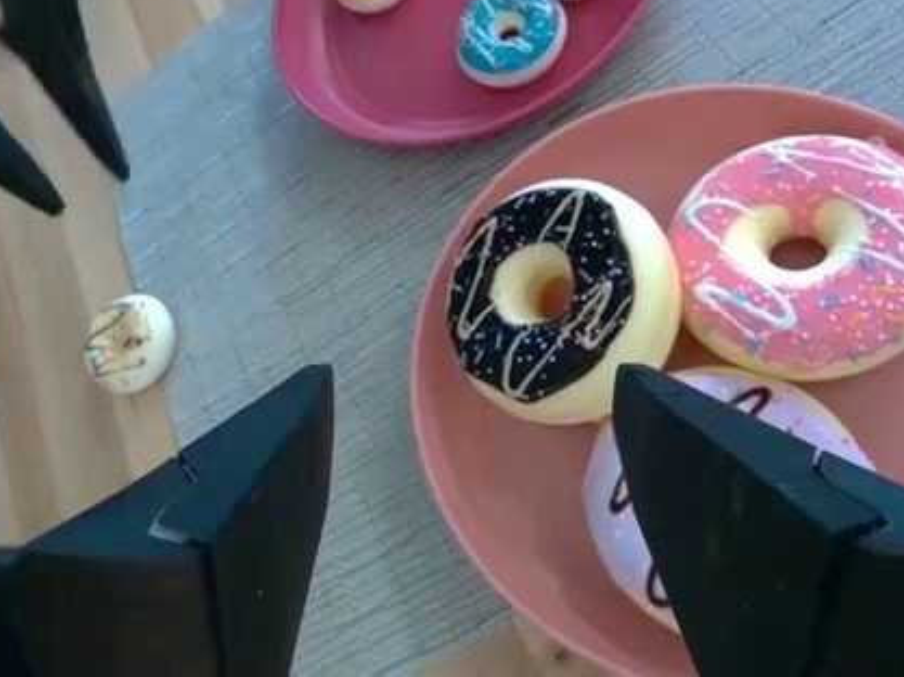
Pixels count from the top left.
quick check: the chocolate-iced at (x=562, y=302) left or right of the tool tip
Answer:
To bring the tool in line with the chocolate-iced at (x=562, y=302), nudge it right.
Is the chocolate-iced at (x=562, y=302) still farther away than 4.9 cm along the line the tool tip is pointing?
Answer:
Yes
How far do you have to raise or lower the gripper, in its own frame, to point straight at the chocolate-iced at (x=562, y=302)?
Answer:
The up/down move of the end effector in its own frame that lines it up with the chocolate-iced at (x=562, y=302) is 3.1 cm down.
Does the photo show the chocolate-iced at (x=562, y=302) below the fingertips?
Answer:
No.
